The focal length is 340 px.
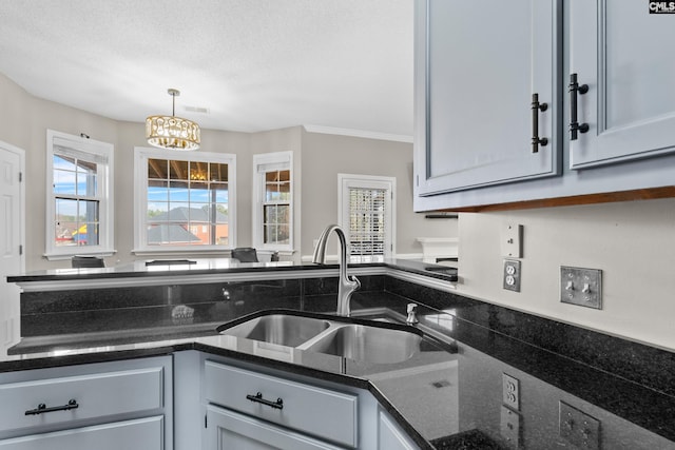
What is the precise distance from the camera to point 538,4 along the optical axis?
0.69 meters

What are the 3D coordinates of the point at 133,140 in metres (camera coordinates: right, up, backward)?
(-2.85, 1.18, -4.77)

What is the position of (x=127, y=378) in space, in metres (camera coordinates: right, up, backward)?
(-0.64, -0.47, -1.03)

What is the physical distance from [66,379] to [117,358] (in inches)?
5.4

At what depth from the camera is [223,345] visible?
1.07 m

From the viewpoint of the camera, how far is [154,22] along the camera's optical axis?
2.49 metres

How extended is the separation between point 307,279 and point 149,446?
3.06 feet

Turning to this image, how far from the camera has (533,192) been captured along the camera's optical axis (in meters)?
0.72

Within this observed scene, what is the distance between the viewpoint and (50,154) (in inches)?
154

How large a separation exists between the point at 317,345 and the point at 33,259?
4.14 meters

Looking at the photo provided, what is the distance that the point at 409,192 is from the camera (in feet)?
18.0

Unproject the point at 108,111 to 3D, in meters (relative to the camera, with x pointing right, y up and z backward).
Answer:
(-2.89, 1.44, -4.30)

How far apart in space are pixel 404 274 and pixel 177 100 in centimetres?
357

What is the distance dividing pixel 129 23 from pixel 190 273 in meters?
2.11

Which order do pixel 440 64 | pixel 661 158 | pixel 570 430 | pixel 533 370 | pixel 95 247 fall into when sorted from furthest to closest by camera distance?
pixel 95 247
pixel 440 64
pixel 533 370
pixel 570 430
pixel 661 158

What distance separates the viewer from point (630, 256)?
79cm

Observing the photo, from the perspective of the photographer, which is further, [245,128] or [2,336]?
[245,128]

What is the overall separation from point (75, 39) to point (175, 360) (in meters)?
2.96

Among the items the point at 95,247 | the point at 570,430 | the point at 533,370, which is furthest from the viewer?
the point at 95,247

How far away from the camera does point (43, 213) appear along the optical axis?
387cm

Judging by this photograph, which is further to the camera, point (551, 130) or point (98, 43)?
point (98, 43)

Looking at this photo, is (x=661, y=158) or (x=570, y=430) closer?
(x=661, y=158)

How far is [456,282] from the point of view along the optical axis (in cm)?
137
